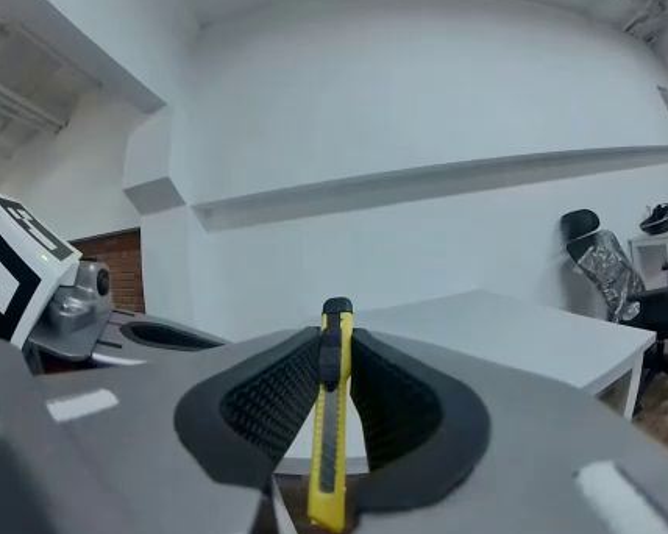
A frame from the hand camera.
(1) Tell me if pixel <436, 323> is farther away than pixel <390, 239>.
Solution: No
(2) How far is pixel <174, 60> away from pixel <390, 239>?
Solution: The vector from pixel <174, 60> to pixel <390, 239> has a length of 184.0cm.
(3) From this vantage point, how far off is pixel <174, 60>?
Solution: The distance between the camera and pixel <174, 60> comes out to 99.4cm.
